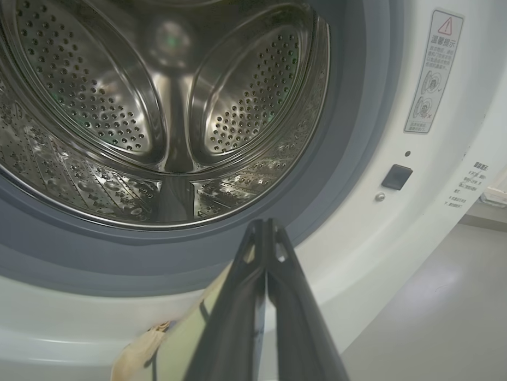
To get the perforated steel drum more centred, should the arm rotate the camera a bit left?
a. yes
b. no
a.
Which side edge of the frame is the perforated steel drum closest to: left or right?
a. right
b. left
b.
